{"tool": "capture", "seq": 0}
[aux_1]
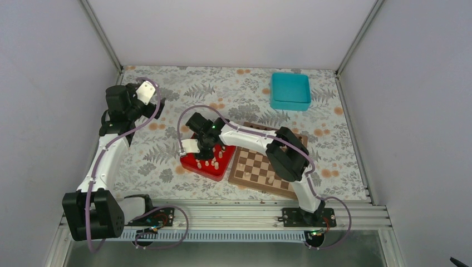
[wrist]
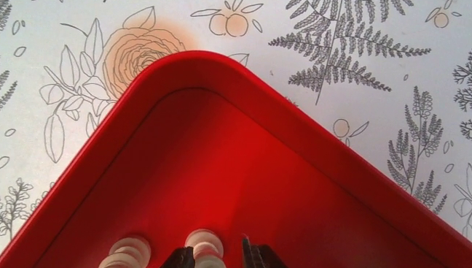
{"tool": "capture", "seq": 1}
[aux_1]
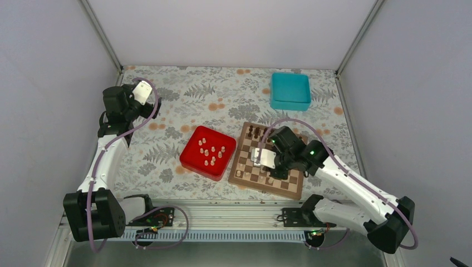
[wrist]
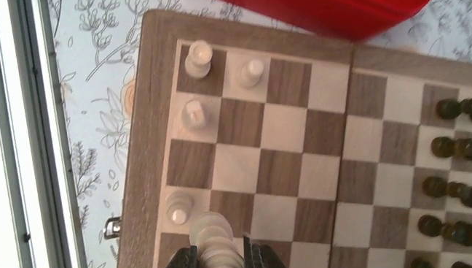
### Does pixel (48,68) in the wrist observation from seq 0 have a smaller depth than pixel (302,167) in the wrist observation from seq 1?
yes

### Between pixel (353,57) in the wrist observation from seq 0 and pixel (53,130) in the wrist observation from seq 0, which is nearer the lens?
pixel (53,130) in the wrist observation from seq 0

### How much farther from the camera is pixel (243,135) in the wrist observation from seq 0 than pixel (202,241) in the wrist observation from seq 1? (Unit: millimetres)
37 millimetres

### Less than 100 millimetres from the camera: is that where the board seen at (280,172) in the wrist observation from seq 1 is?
no

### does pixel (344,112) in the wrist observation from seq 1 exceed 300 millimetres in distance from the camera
no

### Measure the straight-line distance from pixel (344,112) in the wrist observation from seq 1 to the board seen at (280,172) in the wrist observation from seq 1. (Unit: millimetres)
63 millimetres

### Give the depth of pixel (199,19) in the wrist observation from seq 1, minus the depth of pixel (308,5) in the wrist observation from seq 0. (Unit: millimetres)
59 millimetres

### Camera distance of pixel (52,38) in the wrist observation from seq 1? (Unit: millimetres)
214 millimetres

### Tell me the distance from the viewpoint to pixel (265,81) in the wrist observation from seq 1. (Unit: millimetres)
215 millimetres

